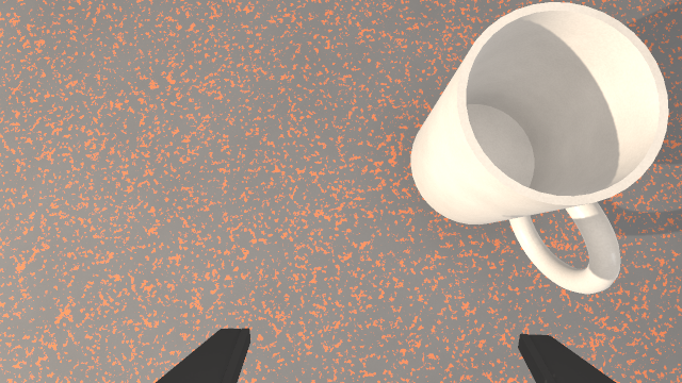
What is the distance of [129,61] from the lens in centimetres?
26.0

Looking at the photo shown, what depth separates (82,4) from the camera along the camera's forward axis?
265 mm

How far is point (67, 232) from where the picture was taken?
0.25 m

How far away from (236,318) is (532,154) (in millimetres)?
181

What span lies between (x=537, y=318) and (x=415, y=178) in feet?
0.32

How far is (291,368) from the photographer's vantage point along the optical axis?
23.8 cm

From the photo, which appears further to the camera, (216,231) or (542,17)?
(216,231)

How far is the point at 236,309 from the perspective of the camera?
0.794 ft

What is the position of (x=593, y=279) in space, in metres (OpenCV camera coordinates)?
(0.093, 0.032, 0.169)

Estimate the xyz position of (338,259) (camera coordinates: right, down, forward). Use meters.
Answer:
(-0.001, 0.036, 0.245)

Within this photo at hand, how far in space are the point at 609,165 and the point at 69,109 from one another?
268mm

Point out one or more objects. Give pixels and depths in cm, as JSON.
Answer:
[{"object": "mug", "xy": [546, 131], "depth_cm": 22.9}]

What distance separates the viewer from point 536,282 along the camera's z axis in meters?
0.24

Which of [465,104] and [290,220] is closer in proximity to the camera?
[465,104]

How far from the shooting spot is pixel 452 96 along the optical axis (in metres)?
0.16

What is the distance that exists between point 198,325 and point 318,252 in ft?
0.24

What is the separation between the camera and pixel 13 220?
0.25 metres
